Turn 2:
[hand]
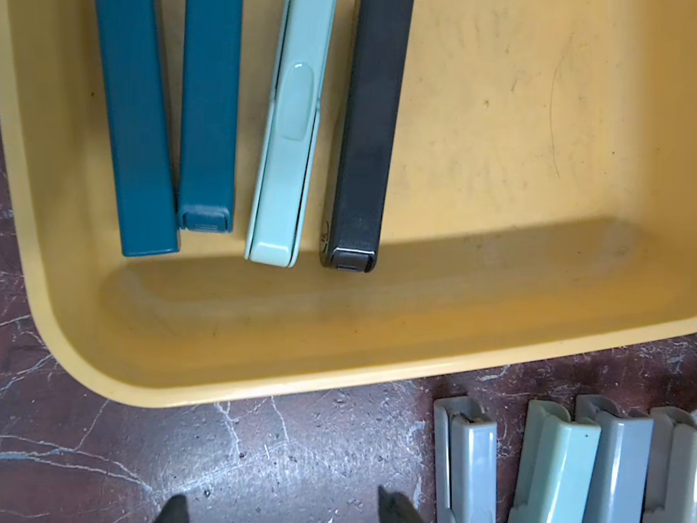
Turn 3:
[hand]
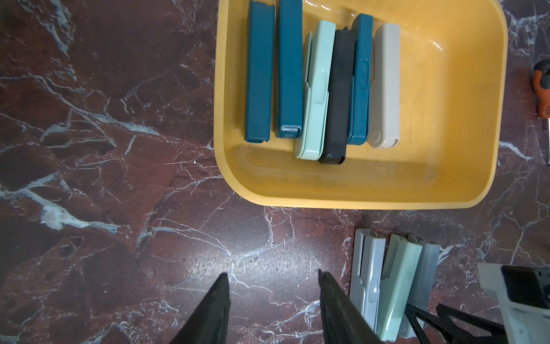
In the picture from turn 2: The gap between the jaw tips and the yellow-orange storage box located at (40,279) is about 13.1 centimetres.
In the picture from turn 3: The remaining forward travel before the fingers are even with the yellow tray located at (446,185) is 18.2 centimetres.
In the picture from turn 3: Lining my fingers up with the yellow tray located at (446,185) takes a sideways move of 25.4 centimetres to the right.
